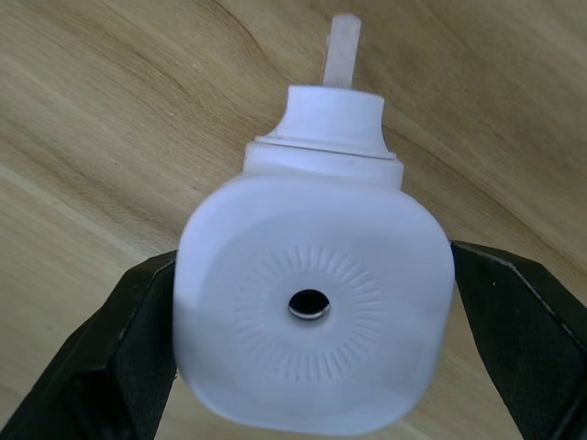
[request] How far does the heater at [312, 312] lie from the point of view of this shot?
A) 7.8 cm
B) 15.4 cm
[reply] A
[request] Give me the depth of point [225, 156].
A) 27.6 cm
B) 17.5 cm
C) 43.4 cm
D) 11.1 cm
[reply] D
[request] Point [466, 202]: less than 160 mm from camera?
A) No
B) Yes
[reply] B
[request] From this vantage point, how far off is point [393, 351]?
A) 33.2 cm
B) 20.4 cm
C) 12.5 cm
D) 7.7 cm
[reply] D
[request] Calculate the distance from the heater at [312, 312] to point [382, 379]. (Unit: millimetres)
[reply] 21 mm
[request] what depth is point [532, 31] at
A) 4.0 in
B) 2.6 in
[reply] A
